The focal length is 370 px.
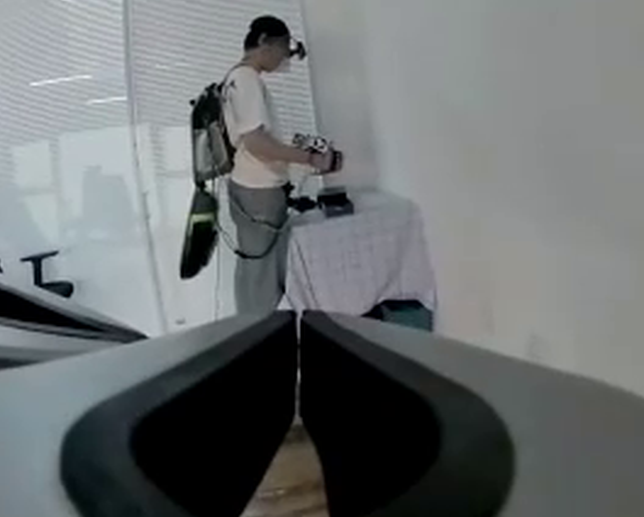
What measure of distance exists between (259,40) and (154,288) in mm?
1546

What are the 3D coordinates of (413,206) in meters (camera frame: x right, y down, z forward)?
(0.418, -0.226, 1.666)

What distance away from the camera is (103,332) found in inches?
4.80

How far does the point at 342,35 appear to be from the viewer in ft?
6.237

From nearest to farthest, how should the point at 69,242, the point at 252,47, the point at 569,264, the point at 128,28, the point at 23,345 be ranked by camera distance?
the point at 23,345
the point at 569,264
the point at 252,47
the point at 128,28
the point at 69,242

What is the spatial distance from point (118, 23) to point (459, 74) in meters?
1.890

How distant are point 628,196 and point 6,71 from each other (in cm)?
283.1

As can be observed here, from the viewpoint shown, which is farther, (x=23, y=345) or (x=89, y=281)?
(x=89, y=281)

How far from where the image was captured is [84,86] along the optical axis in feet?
5.615

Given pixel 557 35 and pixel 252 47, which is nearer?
pixel 557 35

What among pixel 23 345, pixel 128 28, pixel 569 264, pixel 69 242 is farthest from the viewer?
pixel 69 242

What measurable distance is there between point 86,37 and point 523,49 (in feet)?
7.230

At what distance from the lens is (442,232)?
149.7 cm

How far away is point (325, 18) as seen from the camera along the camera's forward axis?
1.859 metres

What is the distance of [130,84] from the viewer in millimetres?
1771

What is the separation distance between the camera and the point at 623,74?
563 mm

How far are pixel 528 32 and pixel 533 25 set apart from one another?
0.027 m

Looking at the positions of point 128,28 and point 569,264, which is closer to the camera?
point 569,264

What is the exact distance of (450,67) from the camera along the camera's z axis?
3.701ft

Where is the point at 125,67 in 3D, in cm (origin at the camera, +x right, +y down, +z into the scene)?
(-113.6, -102.5, 173.4)

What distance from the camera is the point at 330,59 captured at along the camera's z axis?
192.8 centimetres

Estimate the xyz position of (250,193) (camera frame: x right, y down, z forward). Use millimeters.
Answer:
(-297, -258, 1498)

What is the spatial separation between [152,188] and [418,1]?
170.1cm
